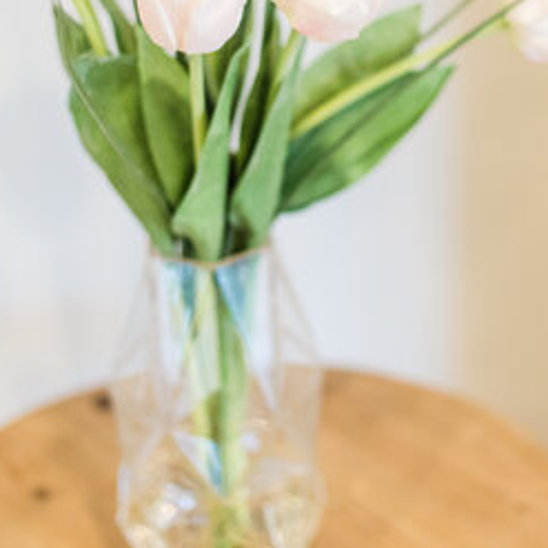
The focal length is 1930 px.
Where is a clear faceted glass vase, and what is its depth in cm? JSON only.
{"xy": [220, 431], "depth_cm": 89.4}
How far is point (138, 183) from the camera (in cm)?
86.4
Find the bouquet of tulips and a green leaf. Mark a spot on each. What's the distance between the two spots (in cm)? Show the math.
Bouquet of tulips: at (234, 67), depth ~ 82.8 cm
Green leaf: at (211, 176), depth ~ 84.7 cm
Gap in the image plane ~ 4.9 cm
Depth gap = 84.7 - 82.8 = 1.9 cm
Total distance = sqrt(gap in the image plane**2 + depth gap**2) = sqrt(4.9**2 + 1.9**2) = 5.3 cm
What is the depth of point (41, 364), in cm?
123.1
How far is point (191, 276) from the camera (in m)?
0.88
